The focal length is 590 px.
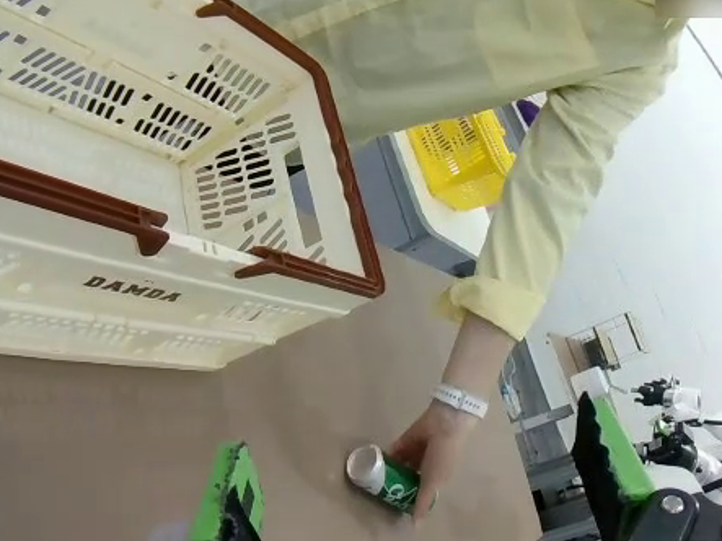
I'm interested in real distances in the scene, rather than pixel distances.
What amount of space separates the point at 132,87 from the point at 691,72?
4.760 m

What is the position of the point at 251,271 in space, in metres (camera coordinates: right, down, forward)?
(-0.069, 0.000, 0.368)

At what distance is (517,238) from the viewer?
2.264ft

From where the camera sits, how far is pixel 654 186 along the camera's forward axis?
164.12 inches

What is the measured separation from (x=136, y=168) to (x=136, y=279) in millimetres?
290

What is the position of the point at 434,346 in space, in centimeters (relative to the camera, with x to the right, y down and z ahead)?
(12.9, 13.4, 103.4)

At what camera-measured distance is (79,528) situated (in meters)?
0.373

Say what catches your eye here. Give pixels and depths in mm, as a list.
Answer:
- green can (387, 483): 659 mm
- basket (26, 181): 228 mm

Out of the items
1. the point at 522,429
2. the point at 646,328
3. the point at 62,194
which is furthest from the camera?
the point at 646,328

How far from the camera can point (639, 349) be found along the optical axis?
281.7 cm

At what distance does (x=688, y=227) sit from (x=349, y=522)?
4.227 metres

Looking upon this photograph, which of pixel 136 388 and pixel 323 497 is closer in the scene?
pixel 136 388

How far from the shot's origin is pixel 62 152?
503mm

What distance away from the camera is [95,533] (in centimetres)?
38.2

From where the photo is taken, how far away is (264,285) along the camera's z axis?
0.398 meters

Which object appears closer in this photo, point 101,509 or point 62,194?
point 62,194

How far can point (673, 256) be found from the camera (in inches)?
159.17

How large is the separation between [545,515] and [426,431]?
2.573 metres
